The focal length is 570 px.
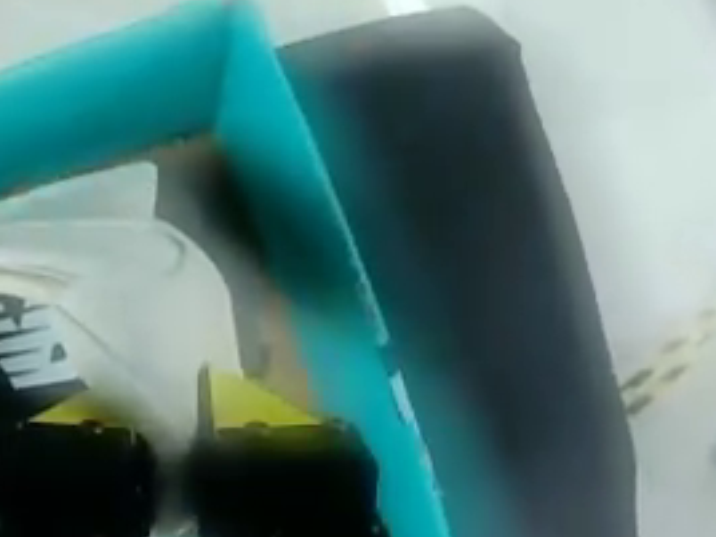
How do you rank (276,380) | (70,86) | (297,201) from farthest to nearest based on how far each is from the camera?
(276,380) → (297,201) → (70,86)

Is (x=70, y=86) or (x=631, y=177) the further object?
(x=631, y=177)

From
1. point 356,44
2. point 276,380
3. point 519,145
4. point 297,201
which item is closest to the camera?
point 297,201

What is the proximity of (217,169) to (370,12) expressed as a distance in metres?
1.00

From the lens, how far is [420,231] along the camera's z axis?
1.125ft

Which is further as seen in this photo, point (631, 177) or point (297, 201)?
point (631, 177)

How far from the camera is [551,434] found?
0.38 meters

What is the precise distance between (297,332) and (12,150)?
0.17 m

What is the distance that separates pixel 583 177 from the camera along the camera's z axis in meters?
1.31

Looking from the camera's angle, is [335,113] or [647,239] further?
[647,239]

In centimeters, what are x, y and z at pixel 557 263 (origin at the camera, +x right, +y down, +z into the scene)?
(13.9, 0.2, 37.4)

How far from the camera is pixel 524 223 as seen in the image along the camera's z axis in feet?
1.20

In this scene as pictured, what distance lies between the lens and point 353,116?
33.0 centimetres

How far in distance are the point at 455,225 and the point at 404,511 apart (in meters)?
0.19

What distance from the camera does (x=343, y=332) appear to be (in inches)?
8.17

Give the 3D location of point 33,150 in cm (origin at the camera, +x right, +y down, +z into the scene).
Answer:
(-13.7, -4.8, 20.7)

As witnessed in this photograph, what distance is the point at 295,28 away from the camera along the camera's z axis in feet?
3.60

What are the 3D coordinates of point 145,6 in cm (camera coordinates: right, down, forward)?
(-41.8, -53.5, 100.2)

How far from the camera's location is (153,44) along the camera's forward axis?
15.8cm

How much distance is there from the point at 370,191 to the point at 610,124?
1.26 metres

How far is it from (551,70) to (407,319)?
1.17 metres

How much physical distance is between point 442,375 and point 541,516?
152 mm

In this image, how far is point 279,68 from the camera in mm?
160
